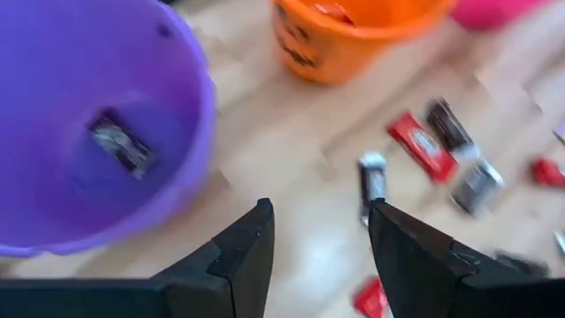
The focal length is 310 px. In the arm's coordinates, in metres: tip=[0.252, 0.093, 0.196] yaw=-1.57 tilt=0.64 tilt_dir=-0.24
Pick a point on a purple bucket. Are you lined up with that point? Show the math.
Purple bucket: pixel (89, 127)
Spot straight below the gripper: (269, 234)
Offset right in the image ≈ -0.173 m
Offset up in the image ≈ 0.096 m
Image right, in the arm's axes = (cos(yaw), sin(yaw)) = (cos(-1.57), sin(-1.57)) = (0.001, -1.000)
Image up, in the arm's axes = (-sin(yaw), cos(yaw)) = (1.000, 0.001)
Move = offset right × image right + offset up × image up = -0.173 × (0.001, -1.000) + 0.096 × (1.000, 0.001) = (0.096, 0.173) m
Target = tip + move = (0.252, 0.093) + (0.096, 0.173) = (0.348, 0.266) m
Distance to move = √(0.096² + 0.173²) = 0.198 m
Lined up (within 0.02 m)? 0.198 ≥ 0.02, so no
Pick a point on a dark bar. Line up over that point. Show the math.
Dark bar: pixel (123, 144)
Spot straight below the gripper: (269, 234)
Offset right in the image ≈ -0.140 m
Offset up in the image ≈ 0.080 m
Image right, in the arm's axes = (cos(yaw), sin(yaw)) = (cos(-1.57), sin(-1.57)) = (0.001, -1.000)
Image up, in the arm's axes = (-sin(yaw), cos(yaw)) = (1.000, 0.001)
Move = offset right × image right + offset up × image up = -0.140 × (0.001, -1.000) + 0.080 × (1.000, 0.001) = (0.080, 0.140) m
Target = tip + move = (0.252, 0.093) + (0.080, 0.140) = (0.332, 0.233) m
Distance to move = √(0.080² + 0.140²) = 0.161 m
Already lined up (within 0.02 m)? 0.161 ≥ 0.02, so no
